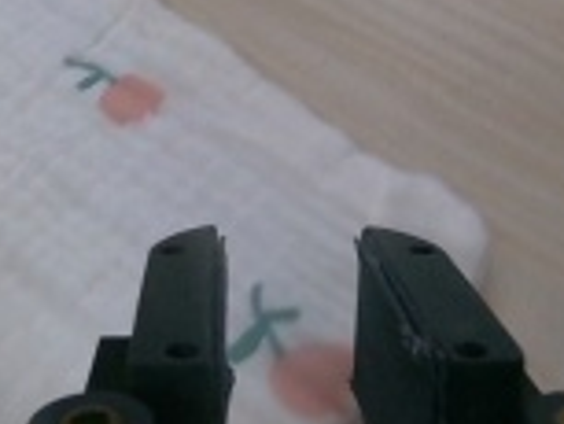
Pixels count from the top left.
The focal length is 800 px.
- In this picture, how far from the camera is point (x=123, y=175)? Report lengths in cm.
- Roughly 16.2 centimetres from the viewpoint.
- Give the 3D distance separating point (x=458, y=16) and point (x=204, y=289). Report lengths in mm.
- That's roughly 112 millimetres.
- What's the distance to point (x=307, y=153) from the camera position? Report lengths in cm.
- Point (x=307, y=153) sits about 16.0 centimetres away.
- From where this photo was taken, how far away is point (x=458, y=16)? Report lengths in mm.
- Estimated at 177 millimetres.
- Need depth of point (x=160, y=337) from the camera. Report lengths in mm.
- Depth: 79 millimetres.
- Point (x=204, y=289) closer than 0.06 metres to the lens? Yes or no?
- no
